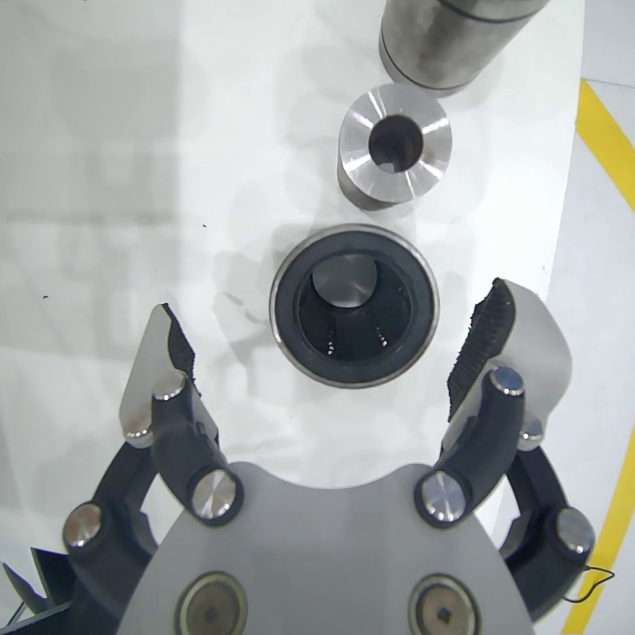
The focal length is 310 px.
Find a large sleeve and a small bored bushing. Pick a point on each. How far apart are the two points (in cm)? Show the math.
Large sleeve: pixel (454, 20), depth ≈ 8.6 cm
Small bored bushing: pixel (394, 146), depth ≈ 10.9 cm
Gap in the image plane ≈ 3.3 cm
Depth gap = 10.9 - 8.6 = 2.3 cm
Total distance = sqrt(gap in the image plane^2 + depth gap^2) = sqrt(3.3^2 + 2.3^2) = 4.0 cm
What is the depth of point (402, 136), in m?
0.105
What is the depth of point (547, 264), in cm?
15.3
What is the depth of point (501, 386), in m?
0.076
